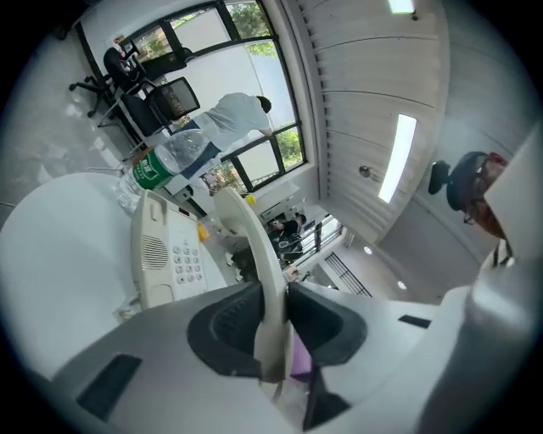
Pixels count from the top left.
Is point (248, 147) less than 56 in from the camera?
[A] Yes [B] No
[B] No
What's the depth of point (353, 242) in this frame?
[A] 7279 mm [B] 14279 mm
[A] 7279 mm
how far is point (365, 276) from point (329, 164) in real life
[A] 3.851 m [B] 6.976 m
[B] 6.976 m
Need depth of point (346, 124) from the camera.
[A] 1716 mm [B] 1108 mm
[A] 1716 mm
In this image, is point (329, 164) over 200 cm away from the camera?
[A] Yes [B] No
[A] Yes
